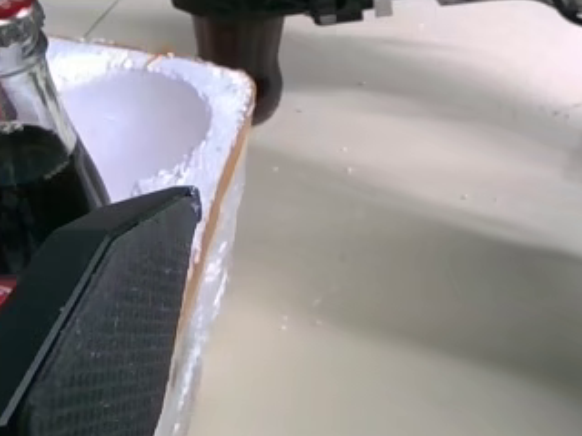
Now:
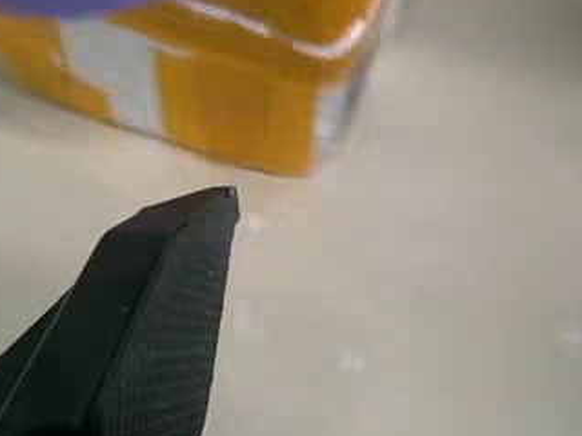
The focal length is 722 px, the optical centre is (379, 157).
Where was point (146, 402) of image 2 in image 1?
on the gripper
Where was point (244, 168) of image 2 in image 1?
out of view
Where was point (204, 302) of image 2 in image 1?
on the gripper
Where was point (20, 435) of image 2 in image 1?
on the gripper
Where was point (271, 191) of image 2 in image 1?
out of view
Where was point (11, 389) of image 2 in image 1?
on the gripper
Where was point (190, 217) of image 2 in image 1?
on the gripper
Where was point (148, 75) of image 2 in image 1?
out of view
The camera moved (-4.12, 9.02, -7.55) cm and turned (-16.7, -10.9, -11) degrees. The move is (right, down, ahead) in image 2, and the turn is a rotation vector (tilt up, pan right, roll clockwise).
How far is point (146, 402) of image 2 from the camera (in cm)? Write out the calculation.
Match in image 1: it moves with the camera, so can't triangulate
Estimated depth ≈ 6.7 cm
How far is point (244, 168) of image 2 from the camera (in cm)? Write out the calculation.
Match in image 1: out of view, so can't triangulate
Estimated depth ≈ 30.5 cm
